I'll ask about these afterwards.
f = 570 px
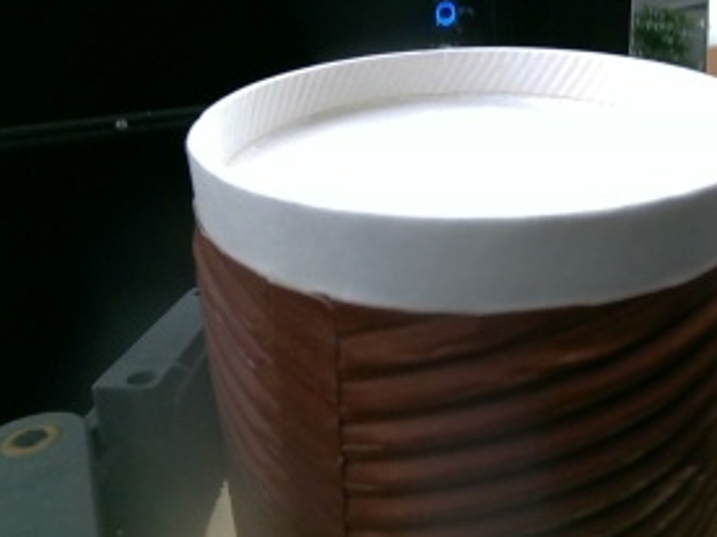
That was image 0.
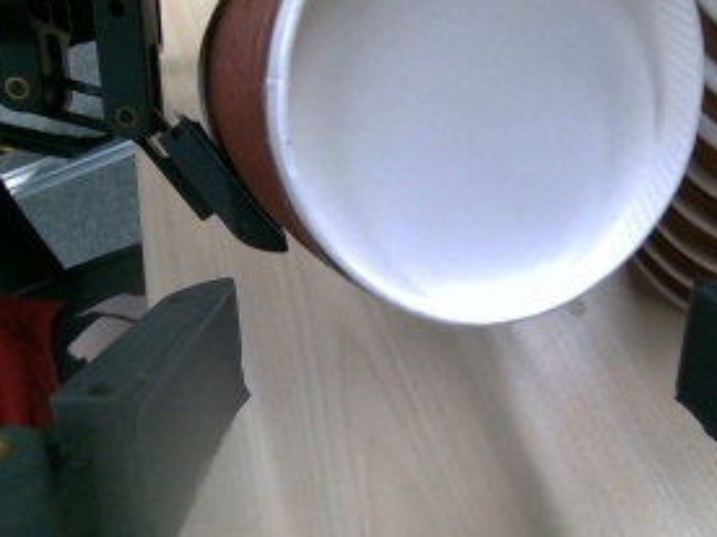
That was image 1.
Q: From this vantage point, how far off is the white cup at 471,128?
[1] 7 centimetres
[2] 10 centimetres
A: 1
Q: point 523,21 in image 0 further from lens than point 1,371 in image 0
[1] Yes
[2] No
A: 1
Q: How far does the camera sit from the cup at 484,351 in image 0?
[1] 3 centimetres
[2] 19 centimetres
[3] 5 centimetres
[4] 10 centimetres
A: 3
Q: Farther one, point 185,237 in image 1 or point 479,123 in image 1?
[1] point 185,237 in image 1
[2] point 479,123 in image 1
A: 1
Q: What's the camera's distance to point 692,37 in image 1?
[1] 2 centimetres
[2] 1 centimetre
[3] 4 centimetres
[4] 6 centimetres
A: 4
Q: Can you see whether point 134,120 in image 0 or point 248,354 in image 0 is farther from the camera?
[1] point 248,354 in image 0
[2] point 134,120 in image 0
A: 2
